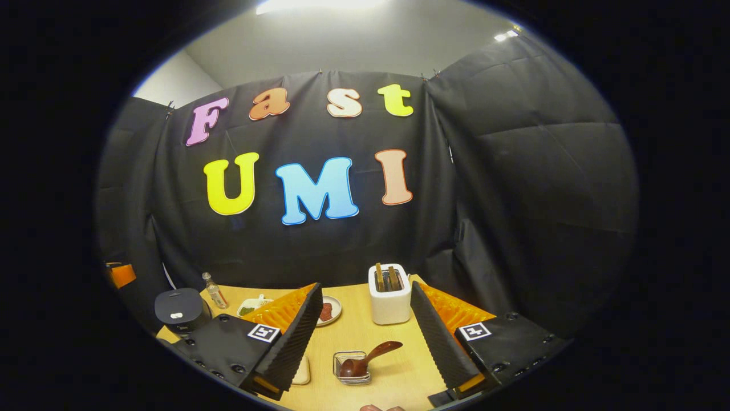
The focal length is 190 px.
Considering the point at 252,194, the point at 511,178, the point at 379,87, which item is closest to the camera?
the point at 511,178

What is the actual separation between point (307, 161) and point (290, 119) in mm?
280

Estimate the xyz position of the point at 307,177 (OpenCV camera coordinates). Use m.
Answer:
(-0.273, -0.168, 0.802)

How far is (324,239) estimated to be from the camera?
837 millimetres

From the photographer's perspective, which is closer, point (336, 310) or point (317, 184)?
point (336, 310)

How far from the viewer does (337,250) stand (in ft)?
2.798

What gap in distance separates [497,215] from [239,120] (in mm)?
1386

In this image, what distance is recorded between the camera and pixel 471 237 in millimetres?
842

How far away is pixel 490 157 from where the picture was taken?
65.7 cm

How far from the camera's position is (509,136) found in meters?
0.522

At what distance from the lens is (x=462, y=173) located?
86.8 cm

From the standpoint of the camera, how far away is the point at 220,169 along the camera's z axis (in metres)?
0.683

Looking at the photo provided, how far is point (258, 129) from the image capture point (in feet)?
2.368

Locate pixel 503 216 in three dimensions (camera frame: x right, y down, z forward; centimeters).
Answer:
(60.3, 3.3, 64.1)

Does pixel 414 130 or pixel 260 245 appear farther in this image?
pixel 414 130

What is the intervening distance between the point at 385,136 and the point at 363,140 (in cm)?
12.1

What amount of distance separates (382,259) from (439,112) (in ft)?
3.415

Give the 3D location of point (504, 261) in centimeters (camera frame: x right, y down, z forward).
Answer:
(63.2, 27.1, 62.7)

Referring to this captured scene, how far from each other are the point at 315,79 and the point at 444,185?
1021 millimetres

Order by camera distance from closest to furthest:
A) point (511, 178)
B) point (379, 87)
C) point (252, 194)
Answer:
point (511, 178), point (252, 194), point (379, 87)

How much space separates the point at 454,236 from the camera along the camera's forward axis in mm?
936

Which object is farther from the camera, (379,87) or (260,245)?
(379,87)

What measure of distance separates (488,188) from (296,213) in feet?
2.968
